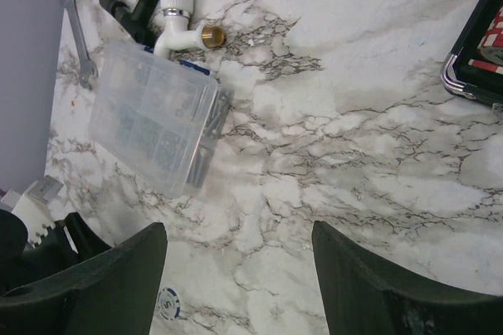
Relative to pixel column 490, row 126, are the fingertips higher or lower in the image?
lower
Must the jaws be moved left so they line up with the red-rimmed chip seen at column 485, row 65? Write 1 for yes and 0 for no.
0
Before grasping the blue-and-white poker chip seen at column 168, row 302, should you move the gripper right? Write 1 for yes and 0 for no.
0
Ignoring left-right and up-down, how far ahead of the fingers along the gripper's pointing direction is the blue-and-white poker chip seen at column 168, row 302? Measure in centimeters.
7.3 cm
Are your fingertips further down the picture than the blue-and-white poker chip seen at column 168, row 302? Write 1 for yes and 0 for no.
0
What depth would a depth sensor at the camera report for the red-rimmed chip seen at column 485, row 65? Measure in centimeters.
18.5 cm
